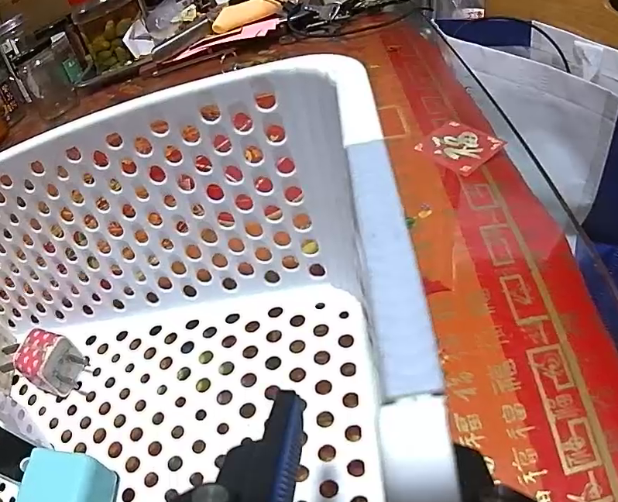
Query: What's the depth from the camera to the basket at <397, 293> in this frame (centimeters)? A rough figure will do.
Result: approximately 9cm
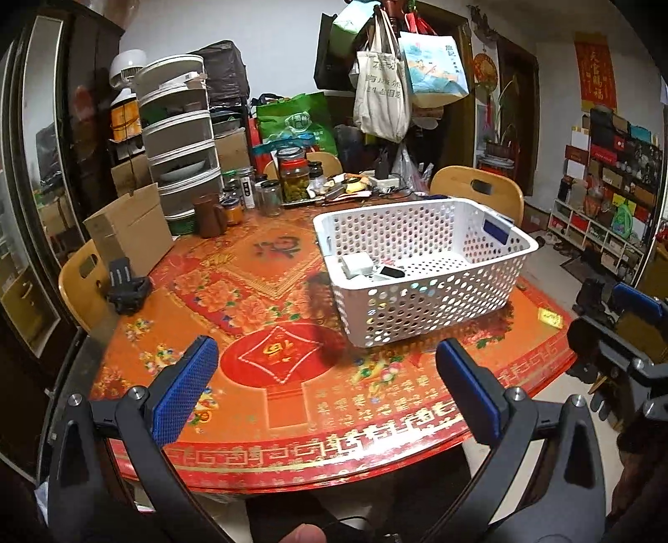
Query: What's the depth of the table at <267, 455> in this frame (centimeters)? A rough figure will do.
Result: approximately 22cm
